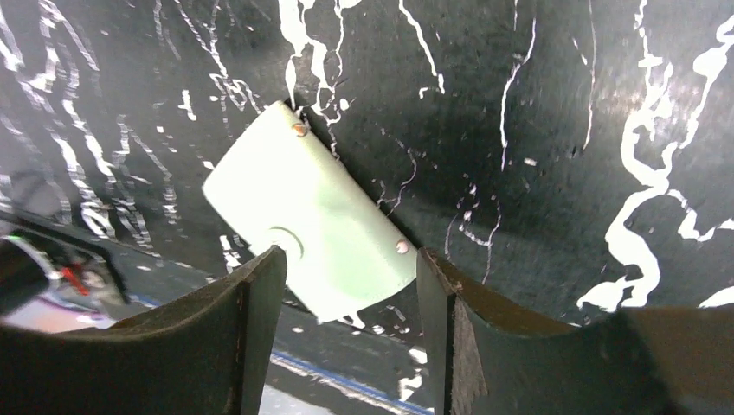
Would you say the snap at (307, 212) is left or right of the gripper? left
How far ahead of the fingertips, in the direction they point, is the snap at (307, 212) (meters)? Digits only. 0.035
